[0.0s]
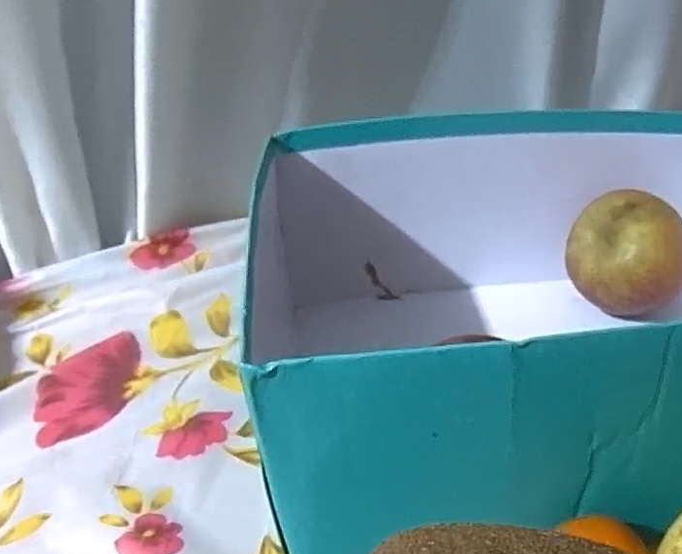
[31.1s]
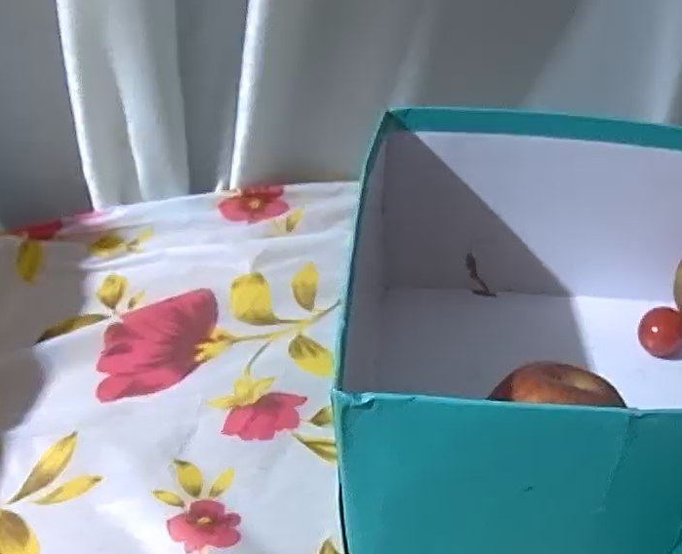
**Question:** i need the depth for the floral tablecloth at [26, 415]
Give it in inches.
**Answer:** 13.4 inches

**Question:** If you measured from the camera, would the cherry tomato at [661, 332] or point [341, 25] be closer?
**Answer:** the cherry tomato at [661, 332]

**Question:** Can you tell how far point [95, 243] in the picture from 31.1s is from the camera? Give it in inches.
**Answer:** 18.3 inches

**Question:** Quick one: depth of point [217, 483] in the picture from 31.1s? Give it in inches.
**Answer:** 11.7 inches

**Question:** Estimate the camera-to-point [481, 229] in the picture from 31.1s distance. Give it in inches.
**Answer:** 15.0 inches

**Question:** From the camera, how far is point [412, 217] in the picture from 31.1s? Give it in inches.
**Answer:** 15.0 inches

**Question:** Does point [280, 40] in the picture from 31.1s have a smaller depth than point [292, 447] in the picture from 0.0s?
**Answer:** no

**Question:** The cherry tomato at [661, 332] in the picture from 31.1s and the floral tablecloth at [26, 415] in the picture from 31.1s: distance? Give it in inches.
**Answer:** 12.7 inches

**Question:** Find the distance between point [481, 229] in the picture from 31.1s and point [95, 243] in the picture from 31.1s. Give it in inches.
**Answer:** 9.8 inches

